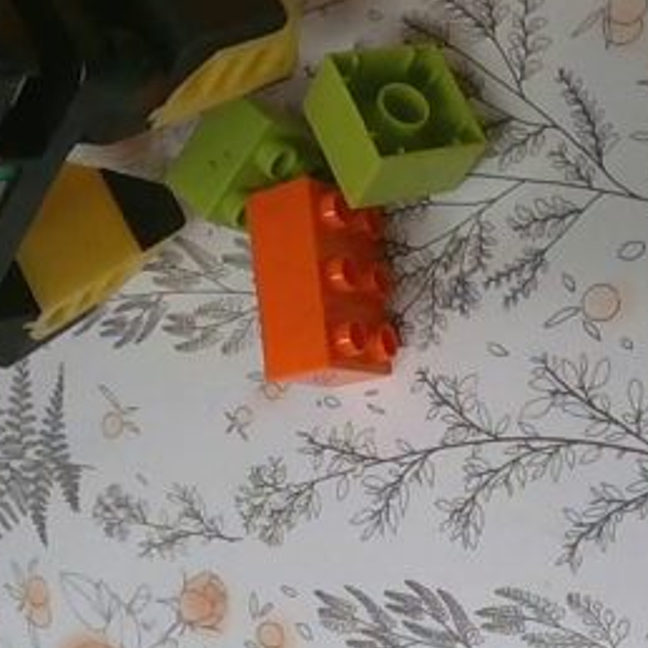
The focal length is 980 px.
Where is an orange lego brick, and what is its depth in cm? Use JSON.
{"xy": [320, 272], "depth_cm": 23.8}
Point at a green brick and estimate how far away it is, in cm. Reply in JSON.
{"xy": [393, 121], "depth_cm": 23.0}
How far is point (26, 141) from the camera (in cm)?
18.1
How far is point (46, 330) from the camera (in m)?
0.254
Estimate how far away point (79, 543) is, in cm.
32.5
